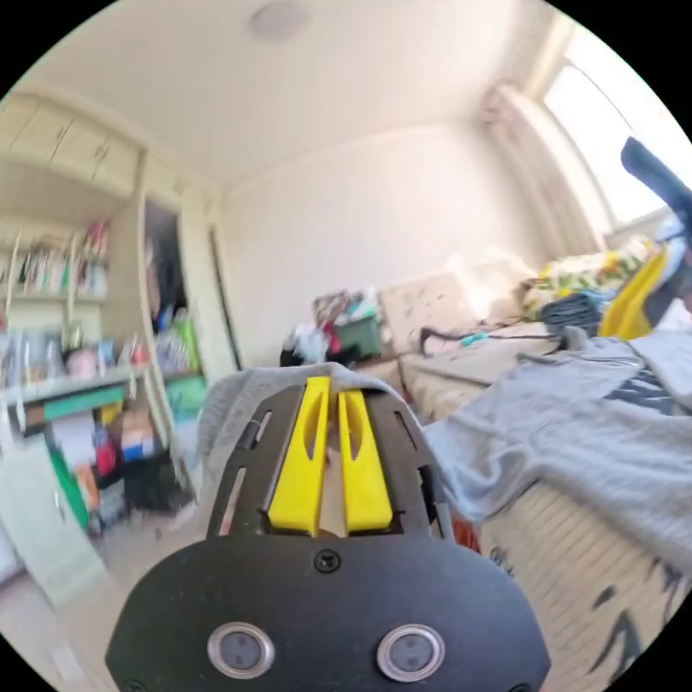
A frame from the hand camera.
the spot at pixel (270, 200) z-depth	2.5 meters
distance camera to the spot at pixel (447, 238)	2.4 meters
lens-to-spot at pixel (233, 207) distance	2.6 meters
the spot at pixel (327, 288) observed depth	2.5 meters
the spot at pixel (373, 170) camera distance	2.4 meters
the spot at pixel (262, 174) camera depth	2.6 meters
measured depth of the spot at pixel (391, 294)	2.4 meters
